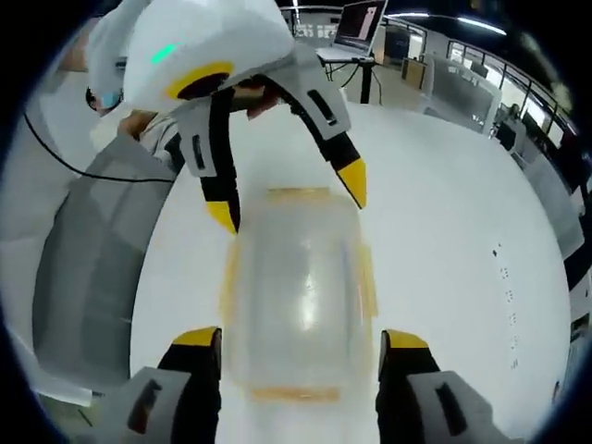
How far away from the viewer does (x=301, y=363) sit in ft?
0.56

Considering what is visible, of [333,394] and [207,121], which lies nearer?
[207,121]

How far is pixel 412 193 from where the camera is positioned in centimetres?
27.3

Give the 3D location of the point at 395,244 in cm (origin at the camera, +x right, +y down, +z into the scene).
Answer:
(12.8, 1.0, 23.1)

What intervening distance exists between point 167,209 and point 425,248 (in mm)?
421

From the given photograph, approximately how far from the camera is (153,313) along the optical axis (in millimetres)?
200

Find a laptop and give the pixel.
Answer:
[363,20]

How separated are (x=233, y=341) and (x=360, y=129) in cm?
45.7

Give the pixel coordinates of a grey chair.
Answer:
[92, 250]

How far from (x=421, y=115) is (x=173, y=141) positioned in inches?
36.32

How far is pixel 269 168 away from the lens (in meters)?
0.32

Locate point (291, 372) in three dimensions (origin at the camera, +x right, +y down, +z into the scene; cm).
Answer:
(-0.6, 14.1, 16.7)

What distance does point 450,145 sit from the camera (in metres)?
0.35

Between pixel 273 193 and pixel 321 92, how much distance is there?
0.666 ft

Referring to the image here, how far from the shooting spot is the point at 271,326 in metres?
0.19

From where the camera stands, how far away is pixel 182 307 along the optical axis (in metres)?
0.21

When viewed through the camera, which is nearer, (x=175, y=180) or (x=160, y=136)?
(x=175, y=180)

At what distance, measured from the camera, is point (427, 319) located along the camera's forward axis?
0.585ft

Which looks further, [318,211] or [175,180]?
[175,180]
